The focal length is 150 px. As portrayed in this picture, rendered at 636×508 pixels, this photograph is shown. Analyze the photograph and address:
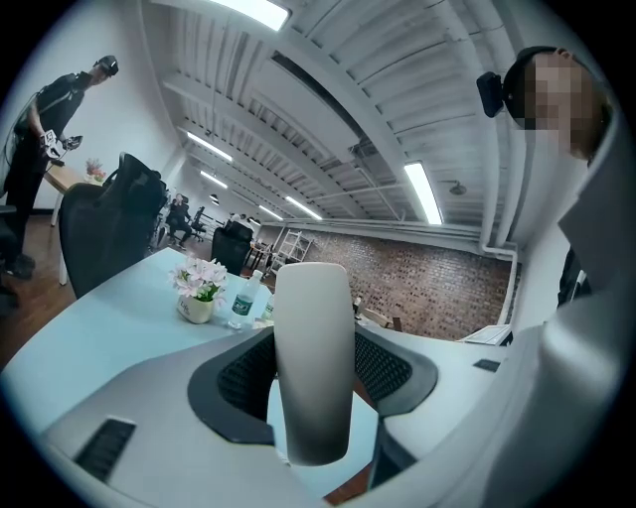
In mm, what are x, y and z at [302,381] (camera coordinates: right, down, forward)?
(-9, 78, 74)

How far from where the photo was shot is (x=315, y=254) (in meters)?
5.073

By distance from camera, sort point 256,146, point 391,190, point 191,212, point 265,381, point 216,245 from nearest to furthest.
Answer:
point 265,381 < point 216,245 < point 391,190 < point 256,146 < point 191,212

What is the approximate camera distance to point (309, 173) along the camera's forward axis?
281.5cm

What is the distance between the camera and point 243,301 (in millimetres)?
468

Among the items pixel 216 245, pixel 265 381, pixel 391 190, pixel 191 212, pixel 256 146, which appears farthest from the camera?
pixel 191 212

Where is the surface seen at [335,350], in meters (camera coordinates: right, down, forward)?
(0.011, 0.060, 0.081)

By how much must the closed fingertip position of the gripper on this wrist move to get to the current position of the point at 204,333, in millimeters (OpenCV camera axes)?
(-342, 188, 238)

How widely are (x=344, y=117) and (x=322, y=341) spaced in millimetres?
2077

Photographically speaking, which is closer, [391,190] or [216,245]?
[216,245]

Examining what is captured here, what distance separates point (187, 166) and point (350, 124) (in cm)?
542.5

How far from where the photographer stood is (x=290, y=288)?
97mm

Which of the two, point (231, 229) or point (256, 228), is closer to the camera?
point (231, 229)

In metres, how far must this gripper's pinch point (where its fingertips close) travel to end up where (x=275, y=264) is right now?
5.139

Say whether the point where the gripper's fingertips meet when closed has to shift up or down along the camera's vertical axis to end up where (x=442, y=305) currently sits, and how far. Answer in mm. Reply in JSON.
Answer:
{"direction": "down", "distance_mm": 860}

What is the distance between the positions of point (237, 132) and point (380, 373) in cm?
411.7

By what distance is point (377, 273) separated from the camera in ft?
10.633

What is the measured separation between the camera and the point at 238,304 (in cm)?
46.2

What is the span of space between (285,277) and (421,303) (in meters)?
3.089

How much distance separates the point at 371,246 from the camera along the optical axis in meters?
3.637

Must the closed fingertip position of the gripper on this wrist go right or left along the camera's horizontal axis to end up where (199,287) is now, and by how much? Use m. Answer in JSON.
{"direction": "left", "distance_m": 0.321}

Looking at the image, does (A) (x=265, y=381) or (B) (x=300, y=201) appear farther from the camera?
(B) (x=300, y=201)

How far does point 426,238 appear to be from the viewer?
2563mm

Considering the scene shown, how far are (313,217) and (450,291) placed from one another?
4.300 meters

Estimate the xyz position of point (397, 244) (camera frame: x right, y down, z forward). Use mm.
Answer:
(1786, -174, 3149)

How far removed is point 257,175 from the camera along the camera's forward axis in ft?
12.287

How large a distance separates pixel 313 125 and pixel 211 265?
1.984 meters
